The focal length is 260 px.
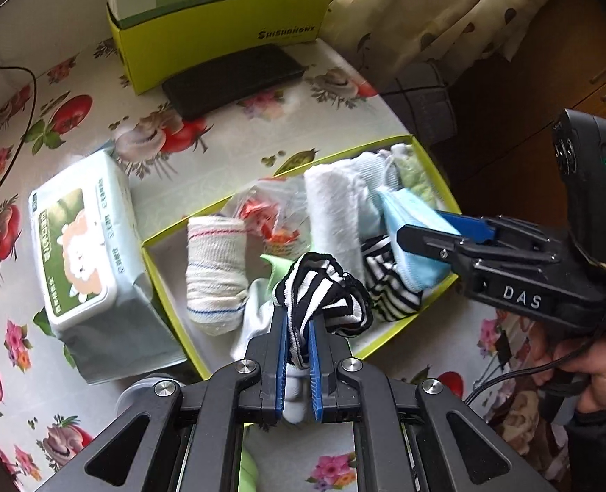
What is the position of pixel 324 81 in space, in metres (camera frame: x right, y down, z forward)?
(0.030, -0.215, 0.291)

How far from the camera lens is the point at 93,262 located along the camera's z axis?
0.401ft

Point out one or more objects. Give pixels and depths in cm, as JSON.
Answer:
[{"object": "black-and-white striped sock", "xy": [324, 295], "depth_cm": 12.0}]

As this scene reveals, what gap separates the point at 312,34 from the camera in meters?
0.299

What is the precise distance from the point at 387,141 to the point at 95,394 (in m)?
0.375

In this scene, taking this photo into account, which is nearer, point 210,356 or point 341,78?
point 210,356

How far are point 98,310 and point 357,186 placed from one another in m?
0.205

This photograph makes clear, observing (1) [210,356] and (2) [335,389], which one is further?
(1) [210,356]

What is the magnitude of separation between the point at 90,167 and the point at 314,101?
0.806 ft

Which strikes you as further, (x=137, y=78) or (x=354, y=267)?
(x=137, y=78)

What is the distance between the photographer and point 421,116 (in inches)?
21.71

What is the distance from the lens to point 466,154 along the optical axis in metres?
0.764

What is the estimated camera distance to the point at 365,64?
38.4 centimetres

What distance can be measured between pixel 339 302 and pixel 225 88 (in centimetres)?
25.4

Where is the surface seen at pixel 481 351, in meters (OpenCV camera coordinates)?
(0.229, 0.133, 0.255)

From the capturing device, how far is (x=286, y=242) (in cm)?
19.0

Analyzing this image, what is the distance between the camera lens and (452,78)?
58.6 cm

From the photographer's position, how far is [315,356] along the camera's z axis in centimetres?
8.7
